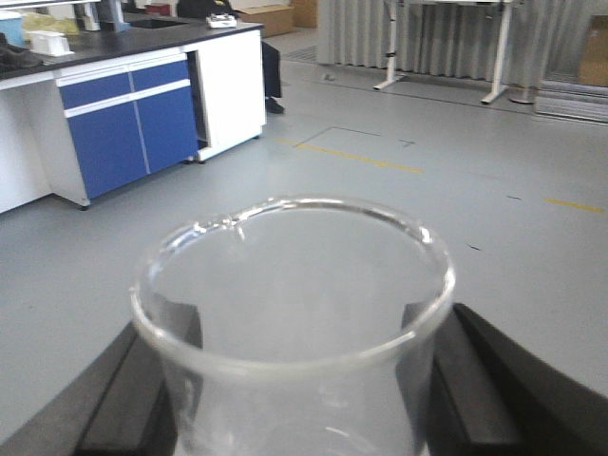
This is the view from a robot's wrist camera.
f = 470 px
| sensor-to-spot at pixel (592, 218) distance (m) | 2.33 |
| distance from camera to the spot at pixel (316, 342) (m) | 0.13 |
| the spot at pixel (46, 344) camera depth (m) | 1.63 |
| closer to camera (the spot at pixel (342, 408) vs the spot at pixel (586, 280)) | spot at pixel (342, 408) |
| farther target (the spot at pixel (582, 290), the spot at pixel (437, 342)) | spot at pixel (582, 290) |
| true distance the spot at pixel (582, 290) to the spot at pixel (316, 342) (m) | 2.03 |
